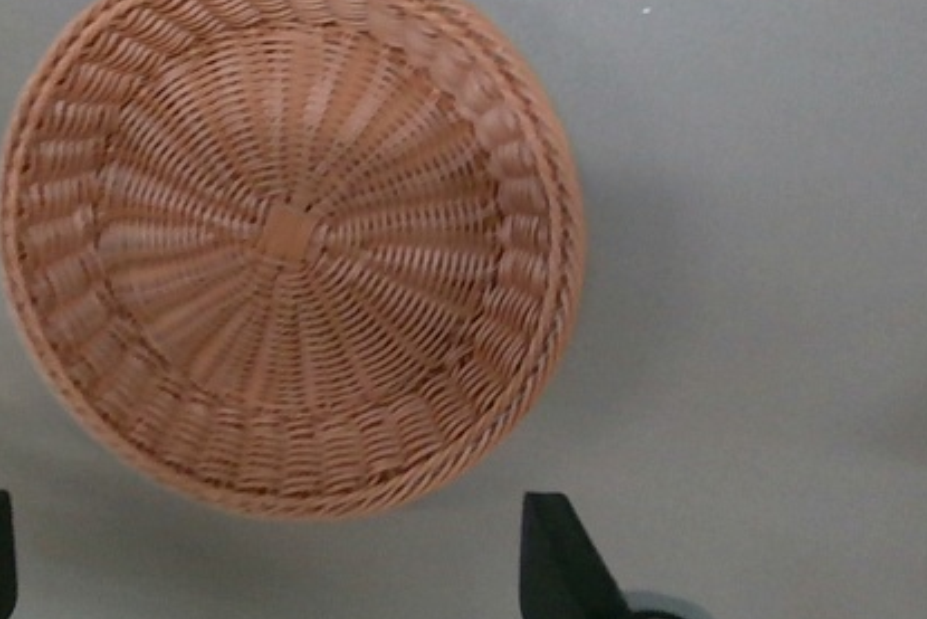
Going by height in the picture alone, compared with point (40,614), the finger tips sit higher.
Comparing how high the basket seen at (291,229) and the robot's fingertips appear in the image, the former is higher.
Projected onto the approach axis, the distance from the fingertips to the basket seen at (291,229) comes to 31 centimetres.
